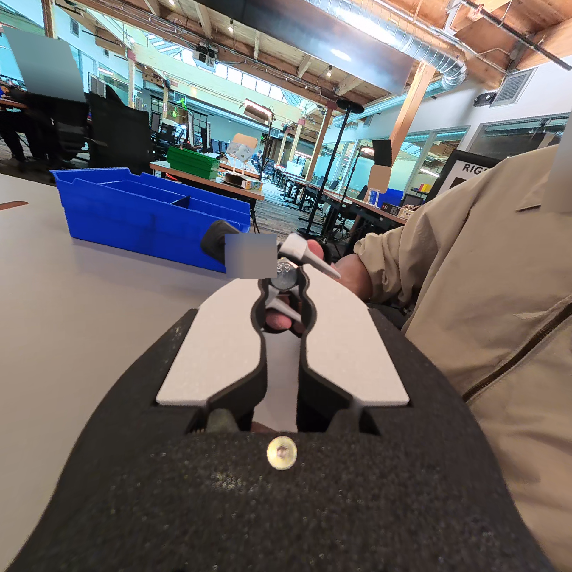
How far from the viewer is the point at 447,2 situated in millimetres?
2900

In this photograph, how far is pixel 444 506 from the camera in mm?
42

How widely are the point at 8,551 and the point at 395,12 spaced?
4.46 m

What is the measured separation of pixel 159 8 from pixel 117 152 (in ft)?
18.74

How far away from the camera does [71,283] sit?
1.001ft

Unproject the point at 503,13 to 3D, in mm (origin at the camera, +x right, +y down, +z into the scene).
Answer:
(2547, -3188, 2805)

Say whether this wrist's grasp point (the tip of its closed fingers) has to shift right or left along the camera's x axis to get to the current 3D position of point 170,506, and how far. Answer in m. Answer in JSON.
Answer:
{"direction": "left", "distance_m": 0.019}

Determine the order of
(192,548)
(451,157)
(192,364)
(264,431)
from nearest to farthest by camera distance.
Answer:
(192,548) < (192,364) < (264,431) < (451,157)

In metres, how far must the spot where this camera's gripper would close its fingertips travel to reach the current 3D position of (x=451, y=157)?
0.88

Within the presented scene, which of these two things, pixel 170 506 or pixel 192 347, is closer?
pixel 170 506

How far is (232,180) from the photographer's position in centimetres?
173.5

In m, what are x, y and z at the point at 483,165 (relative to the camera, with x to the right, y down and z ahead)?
(0.583, -0.355, 0.709)

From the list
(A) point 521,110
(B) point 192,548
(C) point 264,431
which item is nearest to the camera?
(B) point 192,548

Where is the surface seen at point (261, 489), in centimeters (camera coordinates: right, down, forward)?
(-0.5, 3.7, 4.4)

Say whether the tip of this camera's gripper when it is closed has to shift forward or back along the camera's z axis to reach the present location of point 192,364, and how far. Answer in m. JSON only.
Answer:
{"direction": "back", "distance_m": 0.071}

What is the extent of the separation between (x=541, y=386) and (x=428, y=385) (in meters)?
0.30

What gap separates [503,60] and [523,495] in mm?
5266

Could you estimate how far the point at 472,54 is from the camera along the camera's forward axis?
306.8 cm

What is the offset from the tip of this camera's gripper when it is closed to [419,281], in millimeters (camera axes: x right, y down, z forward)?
(252, 0, 309)

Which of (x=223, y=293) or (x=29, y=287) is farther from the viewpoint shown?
(x=29, y=287)

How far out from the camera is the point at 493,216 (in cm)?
34.4

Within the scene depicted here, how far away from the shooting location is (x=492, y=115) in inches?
134.54

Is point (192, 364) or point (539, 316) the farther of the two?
point (539, 316)

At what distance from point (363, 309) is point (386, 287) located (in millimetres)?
408

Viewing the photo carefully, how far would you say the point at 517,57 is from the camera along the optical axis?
3217 mm

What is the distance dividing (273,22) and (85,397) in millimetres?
4580

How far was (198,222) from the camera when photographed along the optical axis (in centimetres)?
39.2
